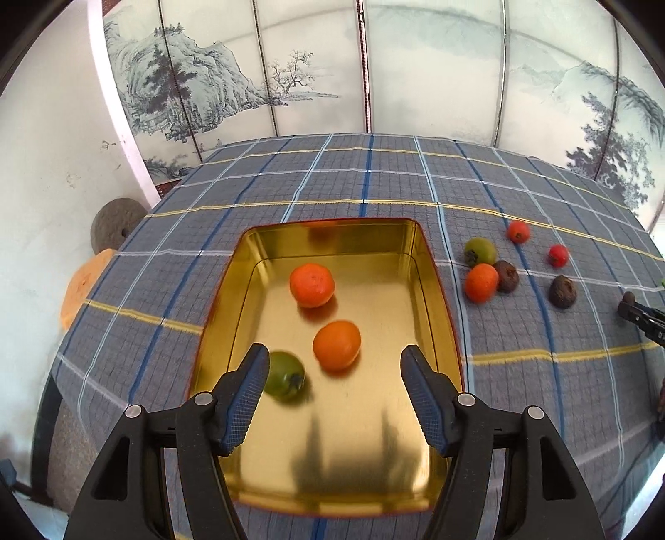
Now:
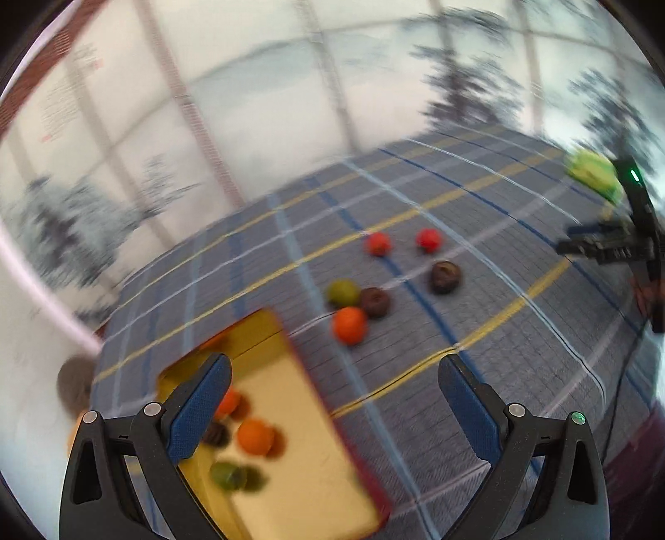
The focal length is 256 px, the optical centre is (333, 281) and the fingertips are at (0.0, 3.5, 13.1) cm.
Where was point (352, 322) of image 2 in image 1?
[493, 281]
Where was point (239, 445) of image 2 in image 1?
[313, 346]
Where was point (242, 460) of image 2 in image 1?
[303, 364]
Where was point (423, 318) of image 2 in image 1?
[537, 316]
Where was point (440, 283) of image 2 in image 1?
[560, 295]
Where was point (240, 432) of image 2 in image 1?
[322, 331]
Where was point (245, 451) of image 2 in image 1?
[314, 356]
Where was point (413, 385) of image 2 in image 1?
[514, 369]
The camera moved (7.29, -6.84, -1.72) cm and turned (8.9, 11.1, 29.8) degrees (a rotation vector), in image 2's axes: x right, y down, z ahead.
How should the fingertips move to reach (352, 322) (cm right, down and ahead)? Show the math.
Match in image 1: (493, 281)
Lens distortion: too large to triangulate
Depth by eye: about 24.1 cm
Right of the camera = (x - centre x) * depth / focal length = (352 - 333) * 24.1 / 256 = 1.8 cm
Down from the camera = (y - centre y) * depth / focal length = (322 - 281) * 24.1 / 256 = 3.9 cm
From the fingertips = (right, down, depth) - fingertips = (1.8, 3.9, 24.1) - (0.0, 3.5, 13.1) = (1.8, 0.4, 11.0) cm
Between the fingers? no
